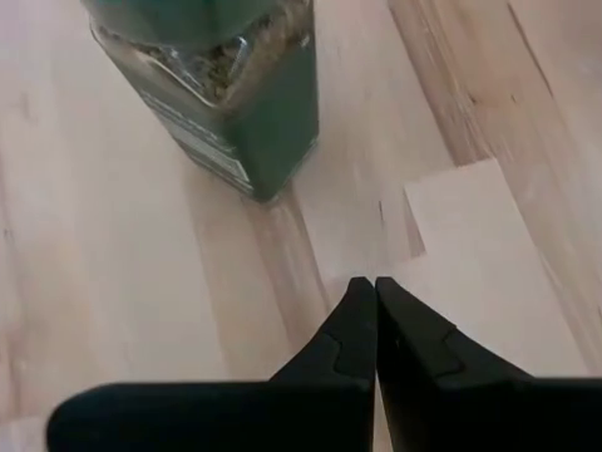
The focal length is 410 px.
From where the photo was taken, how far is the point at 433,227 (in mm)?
165

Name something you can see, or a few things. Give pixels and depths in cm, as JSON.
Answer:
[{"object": "jar", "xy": [221, 88], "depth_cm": 9.7}]

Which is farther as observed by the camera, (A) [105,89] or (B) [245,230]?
(A) [105,89]

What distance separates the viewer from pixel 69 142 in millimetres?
188

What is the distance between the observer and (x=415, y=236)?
0.165m

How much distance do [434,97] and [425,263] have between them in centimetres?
7.6

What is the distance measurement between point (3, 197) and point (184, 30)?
14.7cm

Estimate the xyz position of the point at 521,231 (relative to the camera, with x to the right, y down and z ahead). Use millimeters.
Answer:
(91, 2, 162)

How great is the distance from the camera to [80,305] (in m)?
0.169

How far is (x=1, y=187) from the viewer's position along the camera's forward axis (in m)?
0.185

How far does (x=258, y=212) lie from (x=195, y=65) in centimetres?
8.6

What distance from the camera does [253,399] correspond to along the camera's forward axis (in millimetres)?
35

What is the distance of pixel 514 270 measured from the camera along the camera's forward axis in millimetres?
158

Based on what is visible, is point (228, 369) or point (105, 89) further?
point (105, 89)

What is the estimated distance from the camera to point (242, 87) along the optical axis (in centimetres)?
10.0

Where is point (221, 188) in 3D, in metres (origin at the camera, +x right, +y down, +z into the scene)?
(-0.033, -0.016, 0.177)

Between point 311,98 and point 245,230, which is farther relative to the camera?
point 245,230

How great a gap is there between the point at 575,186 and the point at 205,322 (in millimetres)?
164
